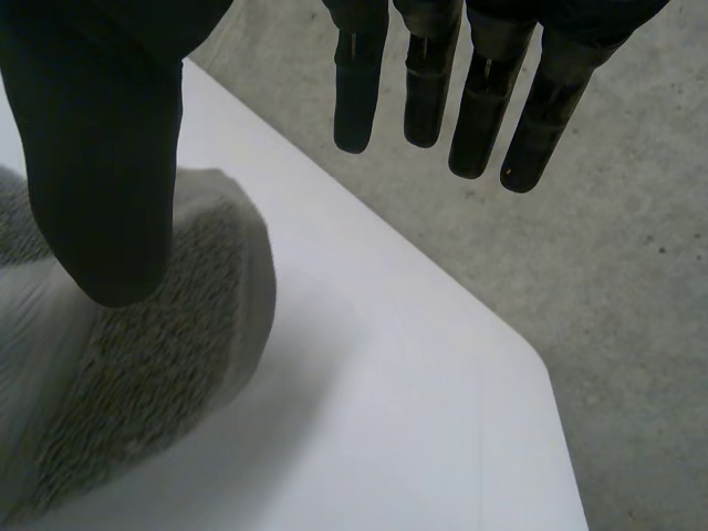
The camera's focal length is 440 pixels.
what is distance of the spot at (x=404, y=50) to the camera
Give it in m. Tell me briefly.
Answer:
Along the camera's viewing axis, the spot at (x=404, y=50) is 0.556 m out.
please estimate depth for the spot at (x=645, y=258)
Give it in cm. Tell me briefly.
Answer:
Seen from the camera, the spot at (x=645, y=258) lies at a depth of 56.3 cm.
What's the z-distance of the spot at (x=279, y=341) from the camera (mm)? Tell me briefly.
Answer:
From where the picture was taken, the spot at (x=279, y=341) is about 298 mm away.
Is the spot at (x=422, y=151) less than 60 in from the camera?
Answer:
yes
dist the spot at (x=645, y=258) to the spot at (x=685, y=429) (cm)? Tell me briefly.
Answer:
The real-world distance between the spot at (x=645, y=258) and the spot at (x=685, y=429) is approximately 27.5 cm.
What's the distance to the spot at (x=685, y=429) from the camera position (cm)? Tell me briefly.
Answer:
The camera sees the spot at (x=685, y=429) at a depth of 62.6 cm.
